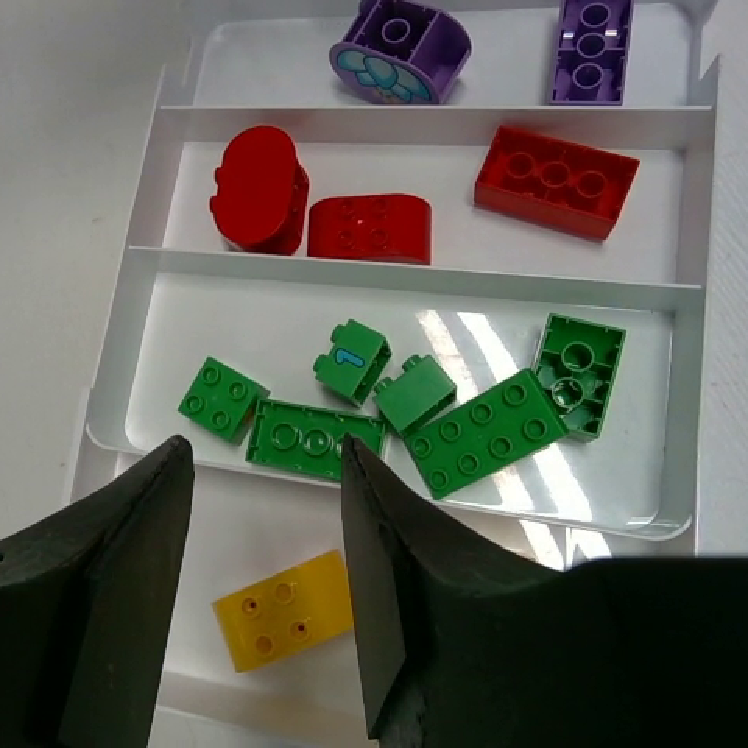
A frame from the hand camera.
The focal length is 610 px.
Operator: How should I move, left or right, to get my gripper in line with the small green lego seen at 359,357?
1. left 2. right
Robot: 2.
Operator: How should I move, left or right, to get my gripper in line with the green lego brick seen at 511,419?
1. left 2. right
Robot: 2.
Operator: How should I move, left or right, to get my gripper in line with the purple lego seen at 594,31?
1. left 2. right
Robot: 2.
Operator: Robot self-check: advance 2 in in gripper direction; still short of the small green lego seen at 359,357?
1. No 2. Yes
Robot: 2.
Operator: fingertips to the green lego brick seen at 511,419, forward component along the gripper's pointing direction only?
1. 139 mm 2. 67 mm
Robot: 2.
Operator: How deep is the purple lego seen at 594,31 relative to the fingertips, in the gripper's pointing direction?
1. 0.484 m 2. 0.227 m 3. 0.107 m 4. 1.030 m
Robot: 2.
